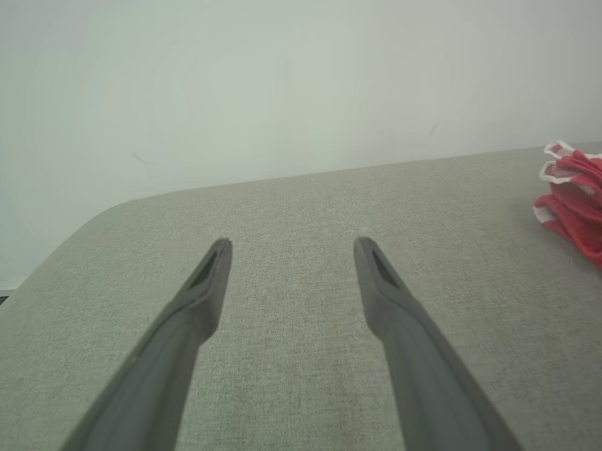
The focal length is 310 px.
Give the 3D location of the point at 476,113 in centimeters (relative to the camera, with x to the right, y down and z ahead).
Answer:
(33.3, -21.3, 60.1)

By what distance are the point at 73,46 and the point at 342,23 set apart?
0.468 metres

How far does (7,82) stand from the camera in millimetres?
542

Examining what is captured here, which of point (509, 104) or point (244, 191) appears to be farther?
point (509, 104)

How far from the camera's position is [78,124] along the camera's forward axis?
582mm

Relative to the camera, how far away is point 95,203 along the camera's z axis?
0.664 m

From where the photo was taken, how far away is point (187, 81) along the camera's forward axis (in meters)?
0.554

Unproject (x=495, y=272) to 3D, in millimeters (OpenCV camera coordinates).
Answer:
(151, 37, 241)

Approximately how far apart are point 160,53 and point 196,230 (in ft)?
1.226

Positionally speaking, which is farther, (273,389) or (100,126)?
(100,126)

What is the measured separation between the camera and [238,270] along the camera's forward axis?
0.911 ft

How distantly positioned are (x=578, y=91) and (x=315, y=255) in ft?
2.155

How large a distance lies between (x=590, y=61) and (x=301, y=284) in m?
0.700

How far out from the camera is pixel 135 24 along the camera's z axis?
50.8 centimetres

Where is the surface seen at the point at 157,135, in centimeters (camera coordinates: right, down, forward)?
(-28.2, -17.7, 59.8)

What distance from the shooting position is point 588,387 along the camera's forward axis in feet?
0.554

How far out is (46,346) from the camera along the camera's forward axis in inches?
9.37

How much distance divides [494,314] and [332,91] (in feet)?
1.572

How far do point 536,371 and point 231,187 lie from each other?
1.289ft

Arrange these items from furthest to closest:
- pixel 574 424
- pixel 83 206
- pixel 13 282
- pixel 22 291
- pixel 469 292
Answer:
pixel 13 282
pixel 83 206
pixel 22 291
pixel 469 292
pixel 574 424

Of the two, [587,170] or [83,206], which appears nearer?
[587,170]

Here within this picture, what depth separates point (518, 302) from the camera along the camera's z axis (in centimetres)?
21.7

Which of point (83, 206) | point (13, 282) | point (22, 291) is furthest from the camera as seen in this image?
point (13, 282)
